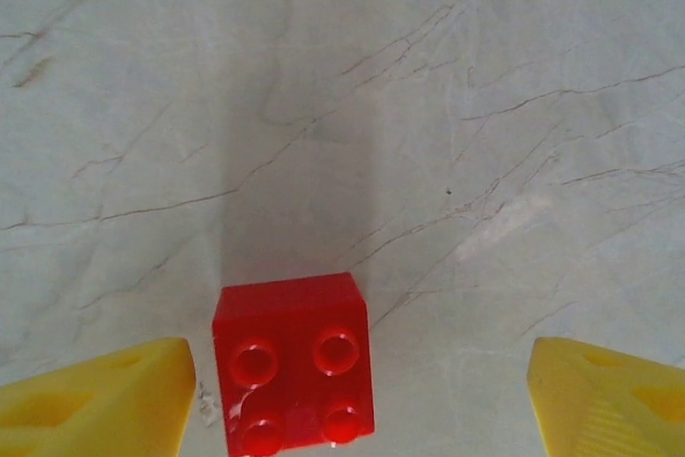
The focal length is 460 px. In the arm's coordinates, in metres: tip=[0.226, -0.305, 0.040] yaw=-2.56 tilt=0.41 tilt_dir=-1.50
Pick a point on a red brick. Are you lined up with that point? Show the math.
Red brick: at (293, 368)
Going straight down, the gripper lands at: (361, 362)
Gap right in the image ≈ -0.014 m
Gap up in the image ≈ 0.000 m
Image right, in the arm's axes = (cos(yaw), sin(yaw)) = (cos(-2.56), sin(-2.56)) = (-0.836, -0.549)
Image up, in the arm's axes = (-sin(yaw), cos(yaw)) = (0.549, -0.836)
Move = gap right * image right + gap up * image up = -0.014 * (-0.836, -0.549) + 0.000 * (0.549, -0.836) = (0.012, 0.008) m
New position = tip + move = (0.226, -0.305) + (0.012, 0.008) = (0.238, -0.297) m
Distance to move = sqrt(0.012^2 + 0.008^2) = 0.014 m
Lined up (within 0.02 m)? 0.014 < 0.02, so yes
